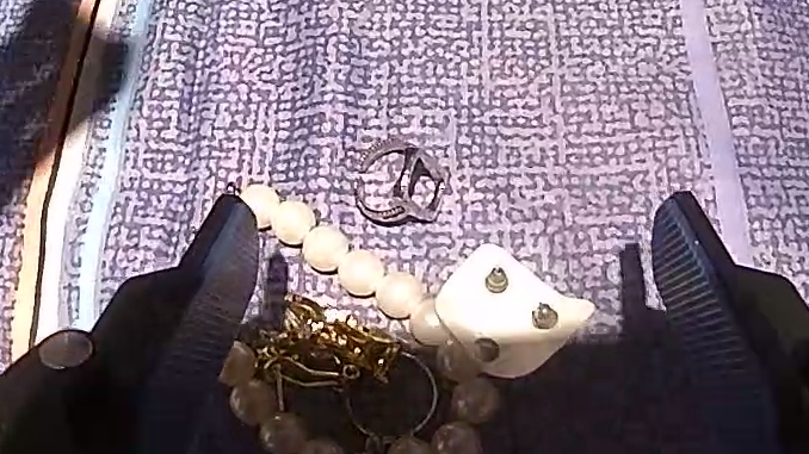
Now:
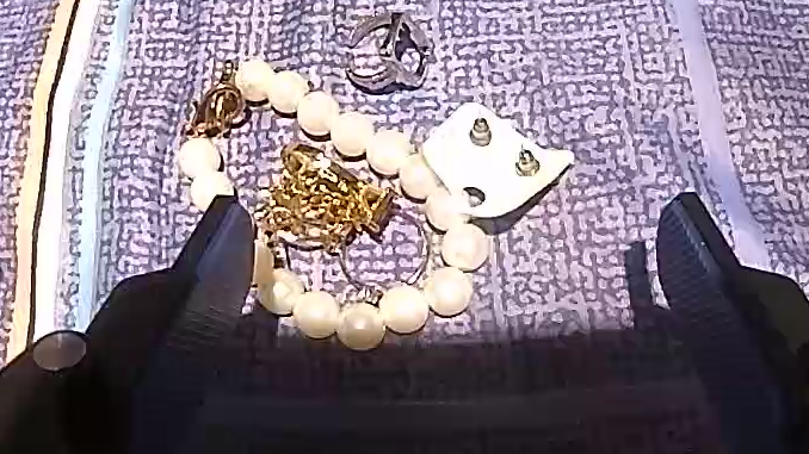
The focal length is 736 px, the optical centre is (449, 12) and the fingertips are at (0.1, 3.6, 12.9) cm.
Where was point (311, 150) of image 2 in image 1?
[317, 286]
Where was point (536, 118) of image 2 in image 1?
[555, 261]
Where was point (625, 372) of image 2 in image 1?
out of view
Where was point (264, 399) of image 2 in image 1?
out of view
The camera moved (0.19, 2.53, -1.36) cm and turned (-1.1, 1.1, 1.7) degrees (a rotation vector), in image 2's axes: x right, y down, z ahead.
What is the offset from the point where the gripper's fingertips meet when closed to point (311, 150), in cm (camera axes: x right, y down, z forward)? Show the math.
Same point in image 1: (317, 286)
Lens distortion: too large to triangulate
Estimated depth: about 15.9 cm
Right of the camera: about -3.1 cm
Down from the camera: about 3.1 cm
From the fingertips = (right, down, depth) - fingertips = (-3.1, 3.1, 15.9) - (0.1, 3.6, 12.9) = (-3.2, -0.5, 3.0) cm
Between the fingers? no
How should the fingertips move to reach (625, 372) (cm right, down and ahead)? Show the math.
Same point in image 1: out of view, so can't triangulate
Estimated depth: about 13.0 cm
Right of the camera: about 3.5 cm
Down from the camera: about 7.1 cm
From the fingertips = (right, down, depth) - fingertips = (3.5, 7.1, 13.0) - (0.1, 3.6, 12.9) = (3.4, 3.5, 0.1) cm
Between the fingers? no
